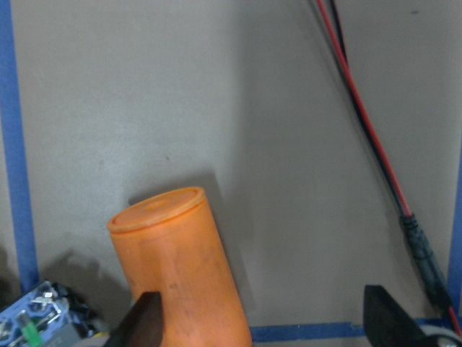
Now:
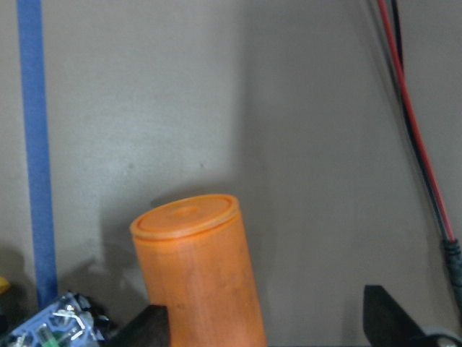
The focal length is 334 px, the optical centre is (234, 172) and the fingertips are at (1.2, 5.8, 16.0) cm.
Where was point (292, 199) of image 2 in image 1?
[255, 184]
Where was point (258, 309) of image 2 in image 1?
[233, 286]
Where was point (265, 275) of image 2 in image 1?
[239, 254]
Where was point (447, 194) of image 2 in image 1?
[401, 172]
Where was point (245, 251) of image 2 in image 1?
[215, 232]
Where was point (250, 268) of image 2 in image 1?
[221, 249]
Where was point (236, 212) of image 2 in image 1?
[202, 198]
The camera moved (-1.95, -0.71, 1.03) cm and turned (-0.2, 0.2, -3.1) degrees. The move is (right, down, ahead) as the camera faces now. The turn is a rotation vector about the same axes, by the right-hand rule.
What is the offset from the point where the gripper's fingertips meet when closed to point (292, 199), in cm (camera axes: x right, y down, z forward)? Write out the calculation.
Match in image 1: (255, 184)
Lens distortion: small
With the camera's turn undone = (255, 184) rotated by (0.2, -0.2, 3.1) degrees = (253, 184)
Shift in x = 253 - 292 = -39 px
Pixels from centre = 253 - 234 = 19 px
Depth = (focal length * move right - pixels from centre * move ahead) / shift = (334 * (-1.95) - 19 * 1.03) / (-39) = (-651.3 - 19.57) / (-39) = -670.87 / (-39) = 17.2 cm
Right of the camera = (x - centre x) * depth / focal length = (292 - 234) * 17.2 / 334 = 3.0 cm
Down from the camera = (y - centre y) * depth / focal length = (199 - 172) * 17.2 / 334 = 1.4 cm
Offset = (right, down, depth) - fingertips = (3.0, 1.4, 17.2) - (1.2, 5.8, 16.0) = (1.8, -4.4, 1.2) cm
Is that point where the fingertips would close? no
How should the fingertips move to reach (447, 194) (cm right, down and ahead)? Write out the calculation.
Match in image 1: (401, 172)
Lens distortion: small
With the camera's turn undone = (401, 172) rotated by (0.2, -0.2, 3.1) degrees = (399, 180)
Shift in x = 399 - 447 = -48 px
Pixels from centre = 399 - 234 = 165 px
Depth = (focal length * move right - pixels from centre * move ahead) / shift = (334 * (-1.95) - 165 * 1.03) / (-48) = (-651.3 - 169.95) / (-48) = -821.25 / (-48) = 17.1 cm
Right of the camera = (x - centre x) * depth / focal length = (447 - 234) * 17.1 / 334 = 10.9 cm
Down from the camera = (y - centre y) * depth / focal length = (194 - 172) * 17.1 / 334 = 1.1 cm
Offset = (right, down, depth) - fingertips = (10.9, 1.1, 17.1) - (1.2, 5.8, 16.0) = (9.7, -4.7, 1.1) cm
Is that point where the fingertips would close? no
